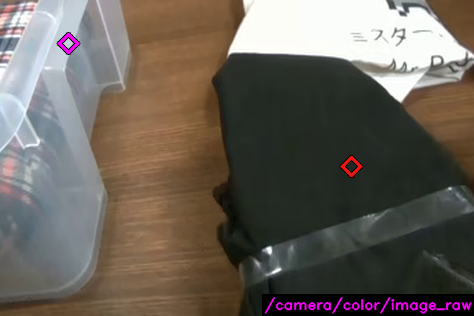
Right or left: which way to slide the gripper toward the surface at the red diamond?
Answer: Right
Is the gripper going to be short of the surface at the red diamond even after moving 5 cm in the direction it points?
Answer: Yep
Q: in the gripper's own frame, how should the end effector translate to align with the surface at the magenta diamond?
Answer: Left: 7.2 cm / up: 0.8 cm
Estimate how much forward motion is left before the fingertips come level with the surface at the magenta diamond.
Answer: 14.7 cm
